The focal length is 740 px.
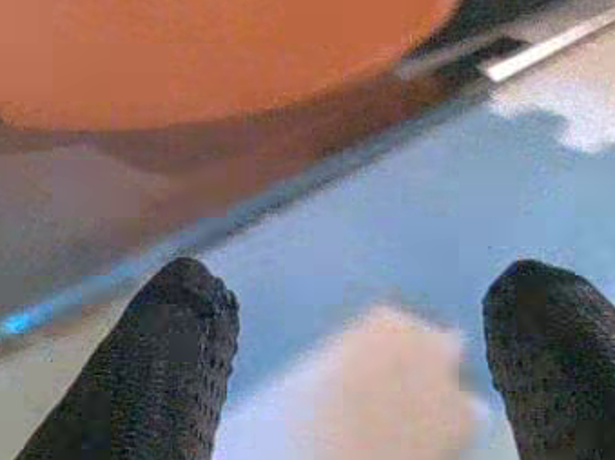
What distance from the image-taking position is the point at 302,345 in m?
0.145

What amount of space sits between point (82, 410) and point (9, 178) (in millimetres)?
124

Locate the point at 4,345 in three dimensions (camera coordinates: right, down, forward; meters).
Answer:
(-0.056, 0.022, 0.134)

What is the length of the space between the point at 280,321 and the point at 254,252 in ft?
0.069

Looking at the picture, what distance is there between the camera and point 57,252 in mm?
154

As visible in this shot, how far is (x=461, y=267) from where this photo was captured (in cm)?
16.8

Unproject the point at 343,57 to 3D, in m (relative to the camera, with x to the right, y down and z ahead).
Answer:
(0.010, -0.049, 0.209)

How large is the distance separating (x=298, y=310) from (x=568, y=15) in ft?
0.609

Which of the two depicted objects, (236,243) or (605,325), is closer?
(605,325)

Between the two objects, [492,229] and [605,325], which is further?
[492,229]

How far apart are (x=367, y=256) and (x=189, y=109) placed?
0.225ft

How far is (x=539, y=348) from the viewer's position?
0.083m

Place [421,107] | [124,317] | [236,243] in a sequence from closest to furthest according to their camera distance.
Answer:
[124,317], [236,243], [421,107]

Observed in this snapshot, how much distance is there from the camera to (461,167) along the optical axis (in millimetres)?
197

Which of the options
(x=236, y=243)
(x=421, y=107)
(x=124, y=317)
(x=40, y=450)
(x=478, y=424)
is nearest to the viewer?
(x=40, y=450)

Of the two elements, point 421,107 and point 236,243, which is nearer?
point 236,243

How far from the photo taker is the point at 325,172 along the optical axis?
18.6 centimetres

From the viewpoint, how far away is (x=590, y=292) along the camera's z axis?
86 mm

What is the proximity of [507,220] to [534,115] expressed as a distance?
54mm

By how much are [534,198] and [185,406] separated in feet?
0.461

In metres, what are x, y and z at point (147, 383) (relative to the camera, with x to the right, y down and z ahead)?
(-0.016, 0.015, 0.072)

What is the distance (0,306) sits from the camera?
0.139 m

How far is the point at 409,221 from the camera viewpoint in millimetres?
177
